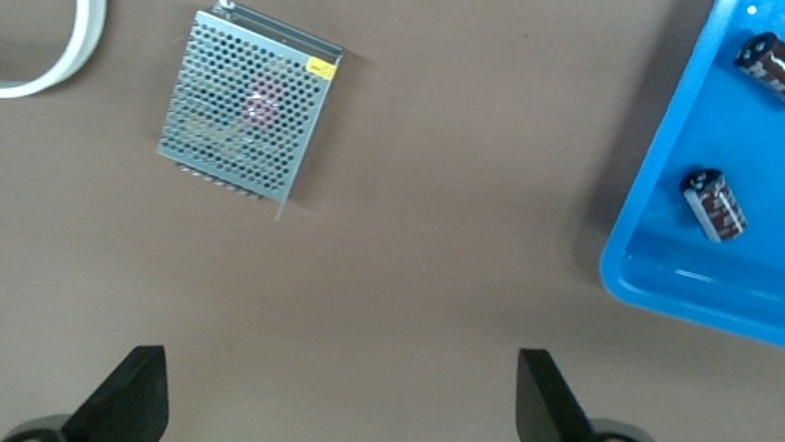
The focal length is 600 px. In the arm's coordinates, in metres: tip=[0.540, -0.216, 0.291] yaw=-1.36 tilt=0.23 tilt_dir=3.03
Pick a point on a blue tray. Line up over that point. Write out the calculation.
Blue tray: at (784, 283)
Where the gripper would land: (392, 121)
Gap right in the picture ≈ 0.304 m
Gap up in the picture ≈ -0.131 m
Picture right, in the arm's axes = (cos(yaw), sin(yaw)) = (cos(-1.36), sin(-1.36)) = (0.209, -0.978)
Picture up, in the arm's axes = (-sin(yaw), cos(yaw)) = (0.978, 0.209)
Move = gap right × picture right + gap up × picture up = 0.304 × (0.209, -0.978) + (-0.131) × (0.978, 0.209) = (-0.065, -0.325) m
New position = tip + move = (0.540, -0.216) + (-0.065, -0.325) = (0.475, -0.541) m
Length of the move = √((-0.065)² + (-0.325)²) = 0.331 m
Lined up before the move (within 0.02 m)? 0.331 ≥ 0.02, so no
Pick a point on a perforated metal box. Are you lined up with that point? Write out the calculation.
Perforated metal box: at (253, 83)
Where the gripper would land: (392, 121)
Gap right in the picture ≈ -0.092 m
Gap up in the picture ≈ 0.036 m
Picture right, in the arm's axes = (cos(yaw), sin(yaw)) = (cos(-1.36), sin(-1.36)) = (0.209, -0.978)
Picture up, in the arm's axes = (-sin(yaw), cos(yaw)) = (0.978, 0.209)
Move = gap right × picture right + gap up × picture up = -0.092 × (0.209, -0.978) + 0.036 × (0.978, 0.209) = (0.016, 0.098) m
New position = tip + move = (0.540, -0.216) + (0.016, 0.098) = (0.556, -0.118) m
Length of the move = √(0.016² + 0.098²) = 0.099 m
Lined up (within 0.02 m)? 0.099 ≥ 0.02, so no
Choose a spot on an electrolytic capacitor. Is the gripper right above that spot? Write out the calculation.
Electrolytic capacitor: at (767, 60)
Where the gripper would land: (392, 121)
Gap right in the picture ≈ 0.244 m
Gap up in the picture ≈ 0.048 m
Picture right, in the arm's axes = (cos(yaw), sin(yaw)) = (cos(-1.36), sin(-1.36)) = (0.209, -0.978)
Picture up, in the arm's axes = (-sin(yaw), cos(yaw)) = (0.978, 0.209)
Move = gap right × picture right + gap up × picture up = 0.244 × (0.209, -0.978) + 0.048 × (0.978, 0.209) = (0.098, -0.229) m
New position = tip + move = (0.540, -0.216) + (0.098, -0.229) = (0.638, -0.445) m
Length of the move = √(0.098² + (-0.229)²) = 0.249 m
Lined up (within 0.02 m)? 0.249 ≥ 0.02, so no
